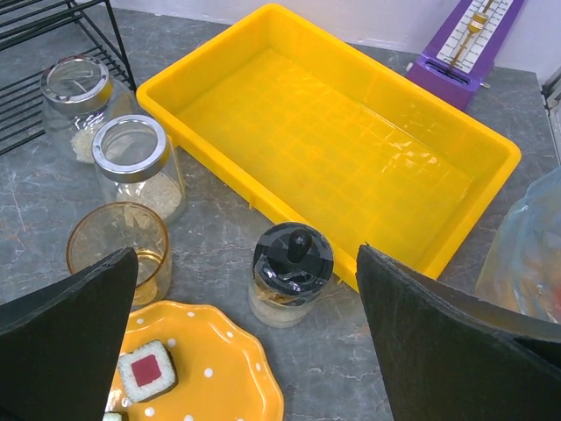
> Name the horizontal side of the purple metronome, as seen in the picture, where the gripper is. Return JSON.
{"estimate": "left"}
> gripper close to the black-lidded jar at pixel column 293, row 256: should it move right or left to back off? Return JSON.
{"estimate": "left"}
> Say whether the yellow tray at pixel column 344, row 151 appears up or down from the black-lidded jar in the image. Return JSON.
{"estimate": "up"}
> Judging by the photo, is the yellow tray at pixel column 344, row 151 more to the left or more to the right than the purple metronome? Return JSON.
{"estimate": "left"}
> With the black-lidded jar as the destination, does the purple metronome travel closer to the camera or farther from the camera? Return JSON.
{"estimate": "closer"}
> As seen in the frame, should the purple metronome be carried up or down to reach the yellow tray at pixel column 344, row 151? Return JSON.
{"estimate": "down"}
